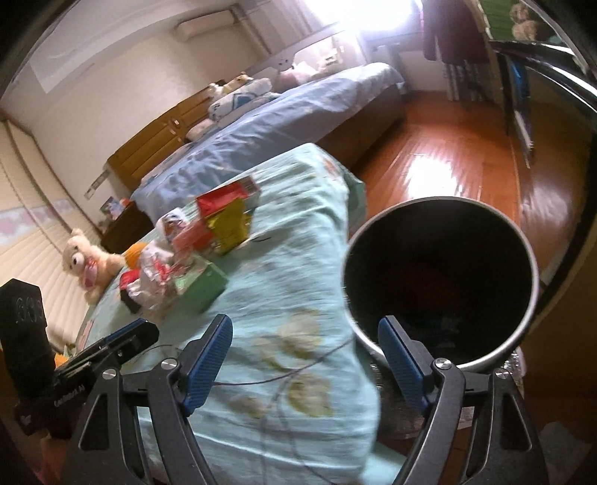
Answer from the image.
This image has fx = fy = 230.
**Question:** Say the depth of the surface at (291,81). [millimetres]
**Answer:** I'd estimate 1810 mm.

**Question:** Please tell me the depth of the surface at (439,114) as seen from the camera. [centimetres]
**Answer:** Around 135.4 cm.

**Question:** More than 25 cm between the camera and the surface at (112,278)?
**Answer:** Yep.

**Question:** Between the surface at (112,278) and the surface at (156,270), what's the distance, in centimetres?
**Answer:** It comes to 47.0 cm.

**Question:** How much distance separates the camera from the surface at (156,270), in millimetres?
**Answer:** Somewhere near 241 mm.

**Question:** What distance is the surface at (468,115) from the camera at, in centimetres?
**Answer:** It's about 118.6 cm away.

